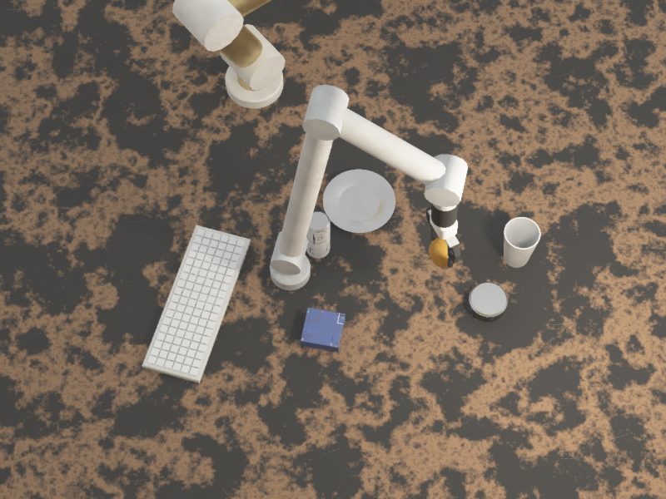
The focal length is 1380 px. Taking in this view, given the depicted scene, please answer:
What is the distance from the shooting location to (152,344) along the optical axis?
2993 mm

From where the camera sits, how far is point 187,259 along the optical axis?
3.084 m

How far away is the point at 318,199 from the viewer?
3174 mm

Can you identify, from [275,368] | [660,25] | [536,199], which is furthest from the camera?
[660,25]

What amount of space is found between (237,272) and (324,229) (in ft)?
0.758

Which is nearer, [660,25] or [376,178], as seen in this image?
[376,178]

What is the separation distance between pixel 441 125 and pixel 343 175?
275mm

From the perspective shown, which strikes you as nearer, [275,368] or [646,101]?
[275,368]

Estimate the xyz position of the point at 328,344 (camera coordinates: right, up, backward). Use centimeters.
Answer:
(-1.0, -20.6, -298.1)

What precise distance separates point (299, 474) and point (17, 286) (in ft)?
2.507

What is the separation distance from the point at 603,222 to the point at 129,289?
108.2cm

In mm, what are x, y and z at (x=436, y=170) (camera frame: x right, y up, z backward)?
(190, 144, -2536)

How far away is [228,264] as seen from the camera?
10.110ft

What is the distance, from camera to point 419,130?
325.9cm

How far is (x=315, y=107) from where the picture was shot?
2.433 m

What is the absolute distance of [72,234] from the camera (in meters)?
3.131

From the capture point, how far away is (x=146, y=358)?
2978 millimetres
